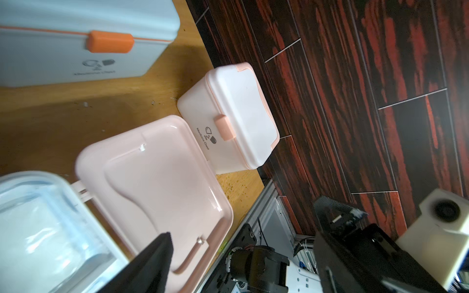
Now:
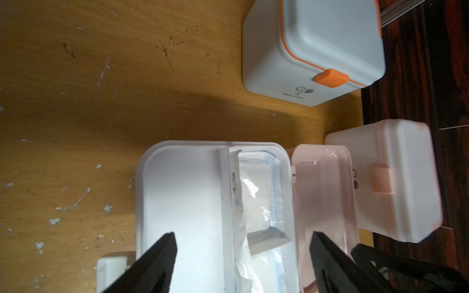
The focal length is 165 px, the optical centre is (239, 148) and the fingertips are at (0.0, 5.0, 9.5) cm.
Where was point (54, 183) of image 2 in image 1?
out of view
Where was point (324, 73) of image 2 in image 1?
[90, 38]
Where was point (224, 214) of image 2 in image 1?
out of view
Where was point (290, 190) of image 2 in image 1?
[87, 211]
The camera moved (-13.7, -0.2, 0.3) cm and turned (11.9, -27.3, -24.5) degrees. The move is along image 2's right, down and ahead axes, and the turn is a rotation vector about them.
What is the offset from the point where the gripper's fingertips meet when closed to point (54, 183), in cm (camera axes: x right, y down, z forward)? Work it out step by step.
In image 1: out of view, so can't triangulate
Depth by eye ≈ 19.3 cm
Right of the camera ≈ -21.8 cm
Down from the camera ≈ 3.9 cm
Offset = (right, down, depth) − fingertips = (-21.8, 3.9, 19.3) − (0.0, 5.0, 9.5) = (-21.8, -1.1, 9.8) cm
Between the fingers? no
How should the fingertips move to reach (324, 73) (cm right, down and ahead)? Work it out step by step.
In image 1: (90, 38)
Lens distortion: small
With the camera's turn undone = (90, 38) rotated by (-11.9, 27.3, 24.5) degrees = (235, 74)
Disparity in x = 235 − 324 = -89 px
Pixels from centre = 235 − 239 = -4 px
Depth = (focal length × move right − pixels from centre × move ahead) ÷ disparity = (165 × (-13.7) − (-4) × 0.3) ÷ (-89) = (-2260.5 − (-1.2)) ÷ (-89) = -2259.3 ÷ (-89) = 25.4 cm
Right of the camera ≈ 13.0 cm
Down from the camera ≈ -10.9 cm
Offset = (right, down, depth) − fingertips = (13.0, -10.9, 25.4) − (0.0, 5.0, 9.5) = (13.0, -15.9, 15.9) cm
Between the fingers? no
